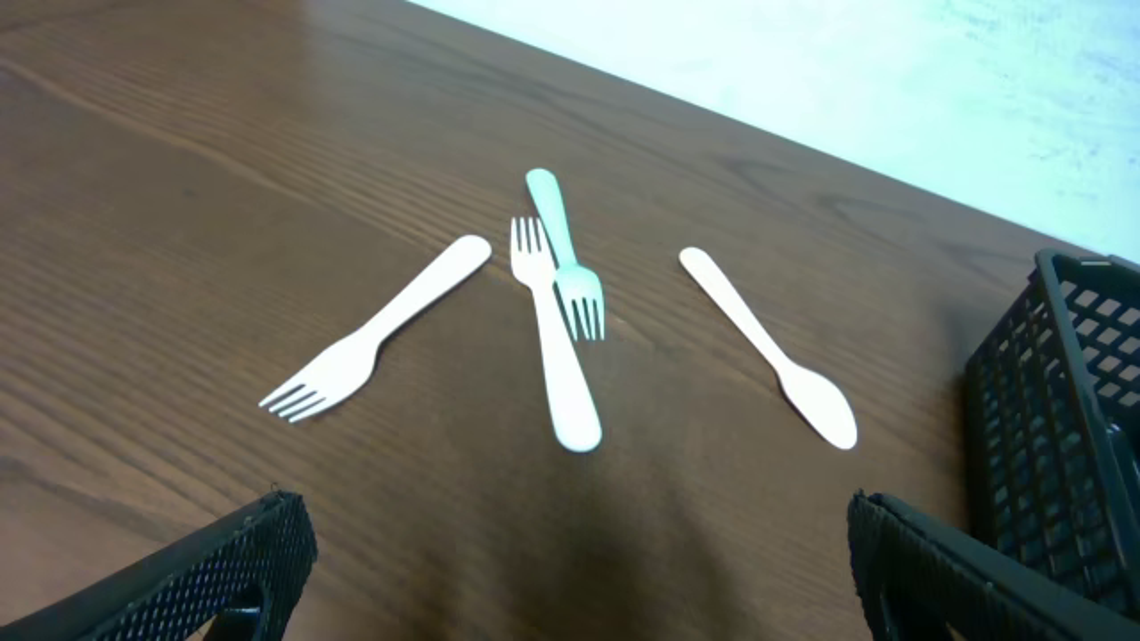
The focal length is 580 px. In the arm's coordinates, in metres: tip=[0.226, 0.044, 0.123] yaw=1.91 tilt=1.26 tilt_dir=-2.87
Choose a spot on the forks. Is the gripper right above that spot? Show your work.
Forks: at (556, 339)
Going straight down, the gripper lands: below the picture
Error right in the picture ≈ 0.019 m
Error up in the picture ≈ 0.169 m
Picture right, in the arm's axes = (cos(yaw), sin(yaw)) = (cos(1.91), sin(1.91)) = (-0.333, 0.943)
Picture up, in the arm's axes = (-sin(yaw), cos(yaw)) = (-0.943, -0.333)
Move = error right × picture right + error up × picture up = 0.019 × (-0.333, 0.943) + 0.169 × (-0.943, -0.333) = (-0.166, -0.038) m
Goal = tip + move = (0.226, 0.044) + (-0.166, -0.038) = (0.060, 0.006) m
Distance to move = √((-0.166)² + (-0.038)²) = 0.170 m
Lined up (within 0.02 m)? 0.170 ≥ 0.02, so no
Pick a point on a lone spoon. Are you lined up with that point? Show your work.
Lone spoon: at (770, 348)
Going straight down, the gripper lands: below the picture
Error right in the picture ≈ 0.147 m
Error up in the picture ≈ 0.189 m
Picture right, in the arm's axes = (cos(yaw), sin(yaw)) = (cos(1.91), sin(1.91)) = (-0.333, 0.943)
Picture up, in the arm's axes = (-sin(yaw), cos(yaw)) = (-0.943, -0.333)
Move = error right × picture right + error up × picture up = 0.147 × (-0.333, 0.943) + 0.189 × (-0.943, -0.333) = (-0.227, 0.076) m
Goal = tip + move = (0.226, 0.044) + (-0.227, 0.076) = (-0.001, 0.120) m
Distance to move = √((-0.227)² + 0.076²) = 0.239 m
Lined up (within 0.02 m)? 0.239 ≥ 0.02, so no
